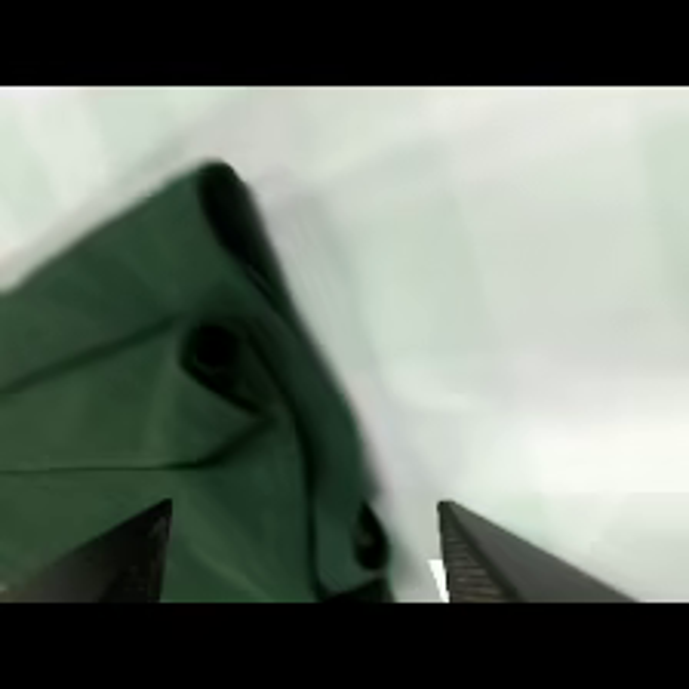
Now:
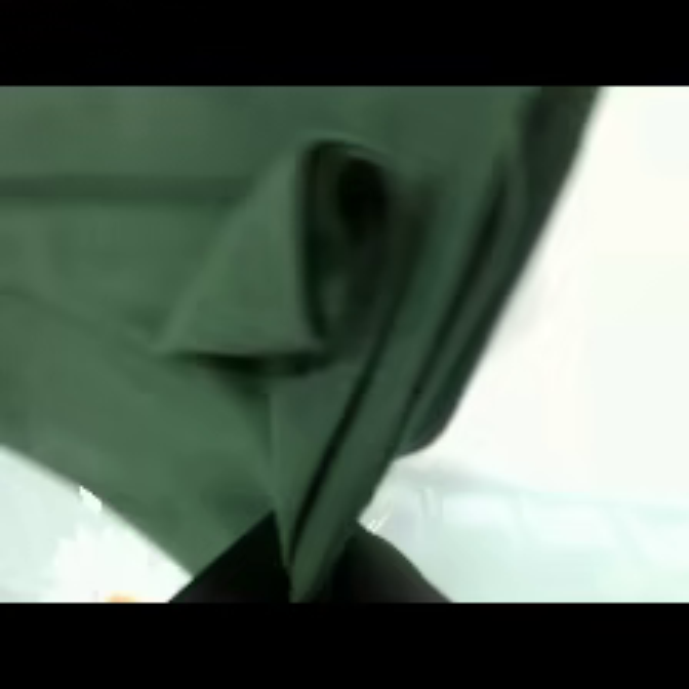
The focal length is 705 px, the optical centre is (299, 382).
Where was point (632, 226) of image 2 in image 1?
[471, 459]
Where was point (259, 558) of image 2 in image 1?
on the gripper
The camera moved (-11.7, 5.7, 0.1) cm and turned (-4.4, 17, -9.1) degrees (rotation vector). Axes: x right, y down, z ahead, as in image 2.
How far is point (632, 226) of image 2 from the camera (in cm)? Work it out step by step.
Match in image 1: (471, 459)
Lens distortion: small
Without the rotation = (471, 459) rotated by (4.4, -17, 9.1) degrees = (249, 412)
Disparity in x = 249 - 632 = -383 px
Pixels from centre = 249 - 299 = -50 px
Depth = (focal length · move right - pixels from centre · move ahead) / disparity = (705 · (-11.7) - (-50) · 0.1) / (-383) = (-8248.5 - (-5)) / (-383) = -8243.5 / (-383) = 21.5 cm
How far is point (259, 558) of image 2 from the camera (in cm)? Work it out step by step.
Match in image 1: it moves with the camera, so can't triangulate
Depth by eye ≈ 15.1 cm
